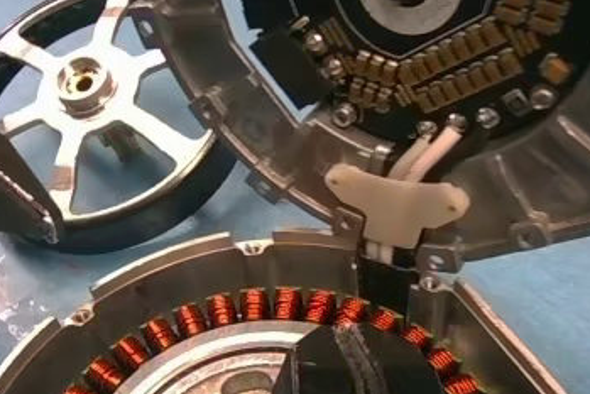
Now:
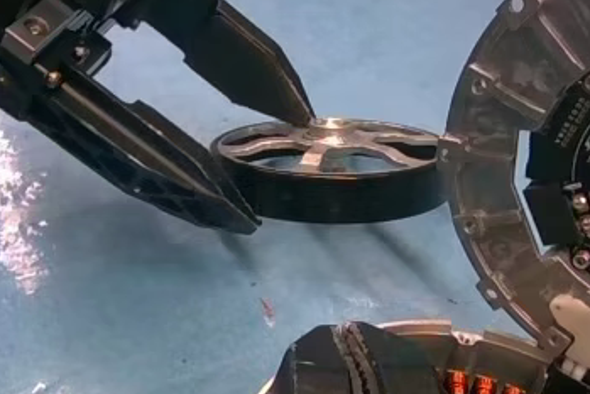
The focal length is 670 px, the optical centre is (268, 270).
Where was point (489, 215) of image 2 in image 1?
[223, 90]
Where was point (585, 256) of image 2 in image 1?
[346, 109]
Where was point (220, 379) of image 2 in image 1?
hidden
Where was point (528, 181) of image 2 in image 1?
[254, 34]
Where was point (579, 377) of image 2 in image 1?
[388, 260]
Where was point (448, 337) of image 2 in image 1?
[232, 251]
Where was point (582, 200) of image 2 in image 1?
[317, 38]
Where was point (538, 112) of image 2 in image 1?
out of view
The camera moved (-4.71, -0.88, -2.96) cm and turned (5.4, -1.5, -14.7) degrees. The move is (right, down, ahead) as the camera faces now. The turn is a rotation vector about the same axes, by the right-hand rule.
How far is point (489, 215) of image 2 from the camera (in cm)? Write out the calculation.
Same point in image 1: (223, 90)
Lens distortion: small
Corrected for the turn = (223, 90) rotated by (-5.4, 1.5, 14.7) degrees = (279, 153)
Parallax in x = 279 − 489 = -210 px
Pixels from centre = 279 − 268 = 11 px
Depth = (focal length × move right − pixels from centre × move ahead) / parallax = (670 × (-4.71) − 11 × (-2.96)) / (-210) = (-3155.7 − (-32.56)) / (-210) = -3123.14 / (-210) = 14.9 cm
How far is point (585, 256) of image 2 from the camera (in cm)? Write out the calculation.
Same point in image 1: (346, 109)
Lens distortion: small
Corrected for the turn = (346, 109) rotated by (-5.4, 1.5, 14.7) degrees = (392, 200)
Parallax in x = 392 − 585 = -193 px
Pixels from centre = 392 − 268 = 124 px
Depth = (focal length × move right − pixels from centre × move ahead) / parallax = (670 × (-4.71) − 124 × (-2.96)) / (-193) = (-3155.7 − (-367.04)) / (-193) = -2788.66 / (-193) = 14.4 cm
